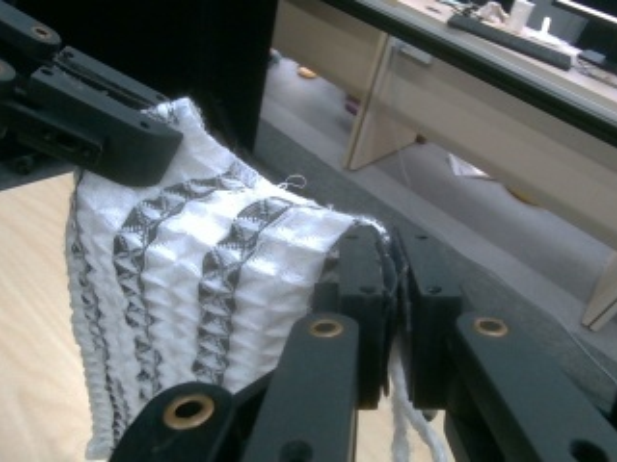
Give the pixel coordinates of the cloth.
(195,280)
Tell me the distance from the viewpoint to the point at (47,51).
0.141 m
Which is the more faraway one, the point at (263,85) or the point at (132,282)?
the point at (263,85)
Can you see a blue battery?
no
